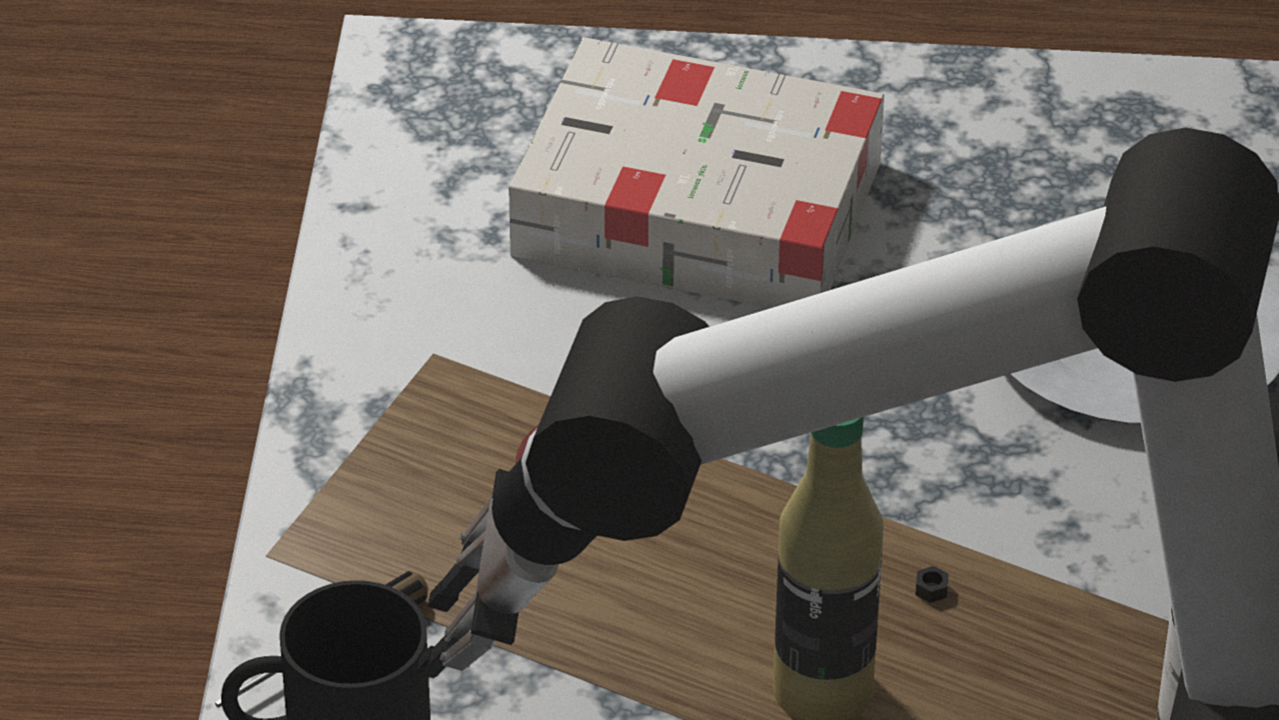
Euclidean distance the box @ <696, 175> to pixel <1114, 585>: 1.3 ft
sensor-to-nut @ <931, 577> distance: 8.2 ft
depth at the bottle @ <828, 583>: 7.6 ft
